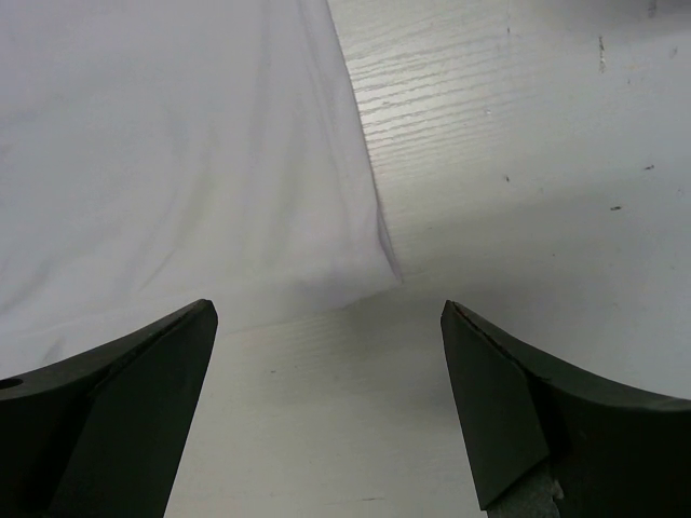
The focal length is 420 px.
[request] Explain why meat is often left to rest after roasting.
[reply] Resting helps the meat keep more of its juices when it is sliced.
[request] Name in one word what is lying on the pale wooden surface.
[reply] Cloth
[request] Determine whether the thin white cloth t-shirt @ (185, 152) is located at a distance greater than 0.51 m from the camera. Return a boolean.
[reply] false
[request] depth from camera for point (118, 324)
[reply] 0.254 m
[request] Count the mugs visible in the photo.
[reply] None, zero mugs
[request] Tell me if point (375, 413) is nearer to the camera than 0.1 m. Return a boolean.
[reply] false
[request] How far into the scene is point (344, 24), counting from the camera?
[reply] 0.198 m
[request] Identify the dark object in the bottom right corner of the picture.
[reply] It is one of the gripper's fingers.
